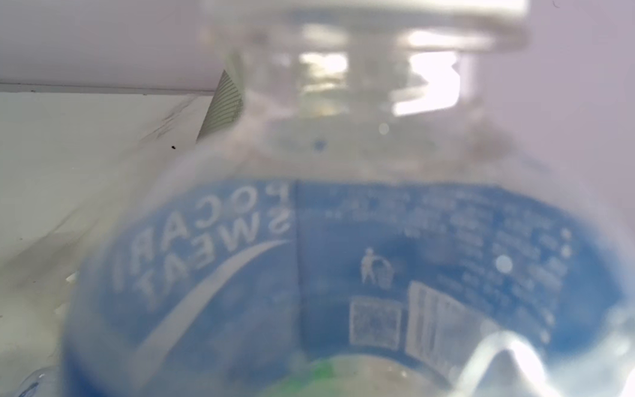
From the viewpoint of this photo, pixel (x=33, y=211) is 428 millimetres away.
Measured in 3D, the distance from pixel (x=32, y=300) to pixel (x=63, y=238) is 61 millimetres.
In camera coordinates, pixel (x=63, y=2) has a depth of 464 millimetres.
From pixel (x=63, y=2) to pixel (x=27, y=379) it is 355 millimetres.
